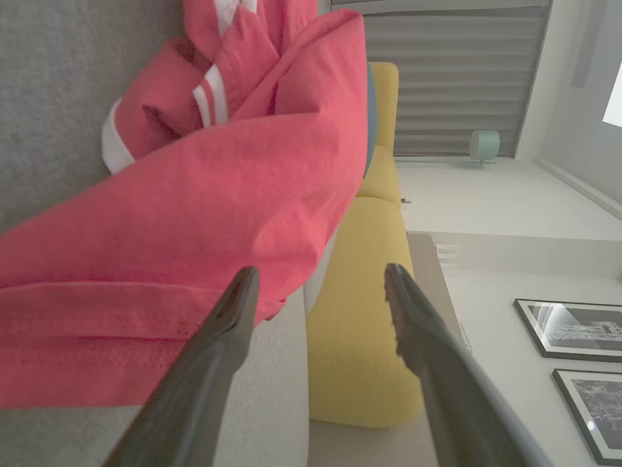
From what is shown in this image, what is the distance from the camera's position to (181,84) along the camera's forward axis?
131 mm

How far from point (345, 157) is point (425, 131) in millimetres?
3850

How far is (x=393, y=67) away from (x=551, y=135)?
198.2cm

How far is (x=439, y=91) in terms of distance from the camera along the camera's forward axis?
11.130ft

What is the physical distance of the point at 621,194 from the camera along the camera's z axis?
227.2cm

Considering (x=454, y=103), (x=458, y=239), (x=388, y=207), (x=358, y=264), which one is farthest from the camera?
(x=454, y=103)

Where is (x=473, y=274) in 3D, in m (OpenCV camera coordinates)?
(1.079, 0.272, 2.045)

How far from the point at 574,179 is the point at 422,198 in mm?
1484

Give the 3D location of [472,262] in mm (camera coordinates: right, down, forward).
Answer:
(1079, 192, 2066)

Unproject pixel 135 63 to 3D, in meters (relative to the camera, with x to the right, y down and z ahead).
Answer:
(-0.075, -0.073, 0.138)

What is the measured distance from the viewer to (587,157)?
105.57 inches

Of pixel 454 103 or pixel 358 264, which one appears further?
pixel 454 103

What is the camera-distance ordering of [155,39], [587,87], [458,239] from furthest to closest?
[587,87]
[458,239]
[155,39]

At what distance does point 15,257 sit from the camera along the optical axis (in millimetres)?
86

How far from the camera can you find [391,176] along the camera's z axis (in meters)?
2.084

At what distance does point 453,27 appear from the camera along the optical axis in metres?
3.103

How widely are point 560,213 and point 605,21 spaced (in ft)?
5.979

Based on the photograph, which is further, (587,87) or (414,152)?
(414,152)

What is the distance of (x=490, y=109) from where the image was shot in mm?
3384

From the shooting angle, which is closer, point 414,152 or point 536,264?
point 536,264

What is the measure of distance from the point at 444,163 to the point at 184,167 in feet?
12.113

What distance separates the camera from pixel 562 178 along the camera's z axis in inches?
112.48

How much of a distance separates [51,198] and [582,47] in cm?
418.4
